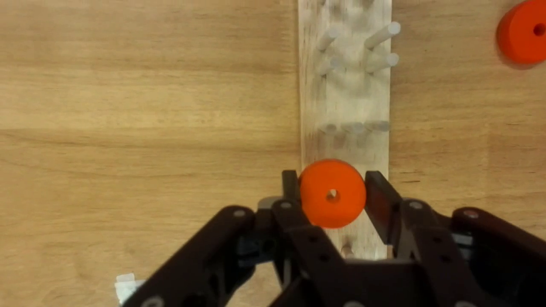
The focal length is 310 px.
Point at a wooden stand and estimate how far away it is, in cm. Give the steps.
Pixel: (347, 60)
Edges: (300, 88), (389, 88)
Size in pixels = 389 − 300 = 89 px
Actual size ≈ 5.5 cm
Depth = focal length × actual size / size in pixels = 310 × 5.5 / 89 = 19.2 cm
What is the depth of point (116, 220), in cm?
21.0
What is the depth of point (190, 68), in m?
0.195
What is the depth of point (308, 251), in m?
0.091
